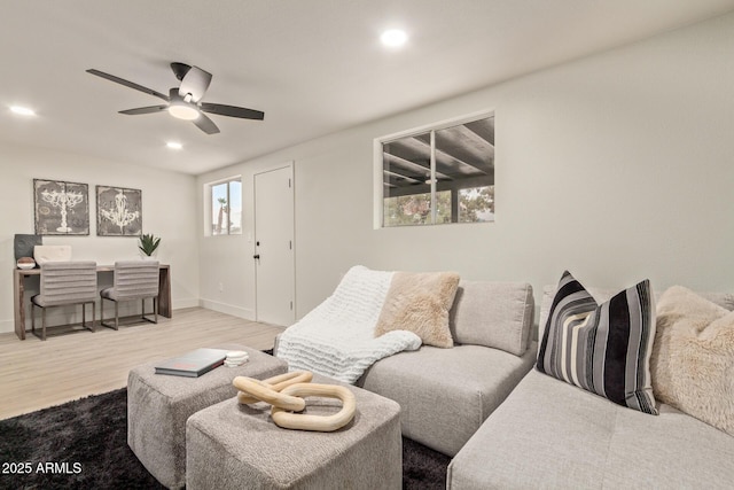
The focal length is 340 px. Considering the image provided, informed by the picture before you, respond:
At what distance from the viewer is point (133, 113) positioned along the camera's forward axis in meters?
2.48

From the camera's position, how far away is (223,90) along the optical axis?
2.62m

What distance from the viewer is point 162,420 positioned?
1.36 metres

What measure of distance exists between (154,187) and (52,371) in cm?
318

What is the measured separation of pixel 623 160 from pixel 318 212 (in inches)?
107

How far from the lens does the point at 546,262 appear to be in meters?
2.30

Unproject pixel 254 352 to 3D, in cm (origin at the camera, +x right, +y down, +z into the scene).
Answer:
(-63, 61, 189)

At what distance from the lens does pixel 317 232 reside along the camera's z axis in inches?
148

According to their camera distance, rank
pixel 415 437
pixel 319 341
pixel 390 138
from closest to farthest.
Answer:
1. pixel 415 437
2. pixel 319 341
3. pixel 390 138

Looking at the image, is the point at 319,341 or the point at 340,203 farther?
the point at 340,203

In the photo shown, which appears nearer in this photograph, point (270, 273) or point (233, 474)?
point (233, 474)

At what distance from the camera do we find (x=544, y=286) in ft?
7.34

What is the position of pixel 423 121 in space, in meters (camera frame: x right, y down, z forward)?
(0.49, -1.08, 2.93)

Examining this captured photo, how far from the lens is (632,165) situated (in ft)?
6.54

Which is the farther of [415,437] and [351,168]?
[351,168]

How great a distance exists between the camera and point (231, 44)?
2.02m

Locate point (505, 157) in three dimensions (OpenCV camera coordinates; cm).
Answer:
(102, -64, 248)

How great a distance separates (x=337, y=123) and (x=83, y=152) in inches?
139

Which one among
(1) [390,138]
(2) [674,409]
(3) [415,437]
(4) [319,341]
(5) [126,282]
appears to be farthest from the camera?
(5) [126,282]

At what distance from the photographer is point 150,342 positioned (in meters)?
3.59

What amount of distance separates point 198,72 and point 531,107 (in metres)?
2.23

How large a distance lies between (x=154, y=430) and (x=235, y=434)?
62 cm

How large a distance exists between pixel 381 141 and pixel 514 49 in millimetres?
1433
